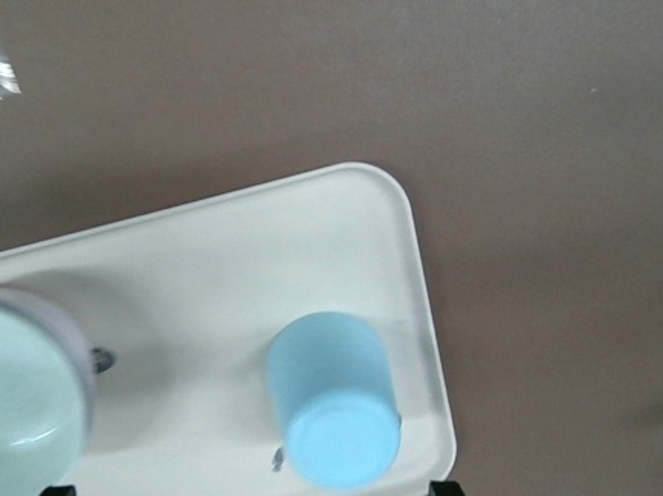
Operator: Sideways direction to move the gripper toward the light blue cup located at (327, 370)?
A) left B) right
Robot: B) right
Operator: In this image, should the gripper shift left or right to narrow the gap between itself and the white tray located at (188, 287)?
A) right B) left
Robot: B) left
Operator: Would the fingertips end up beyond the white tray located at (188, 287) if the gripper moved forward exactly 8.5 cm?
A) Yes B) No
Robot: B) No
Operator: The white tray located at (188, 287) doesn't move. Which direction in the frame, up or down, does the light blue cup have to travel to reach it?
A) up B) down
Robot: A) up
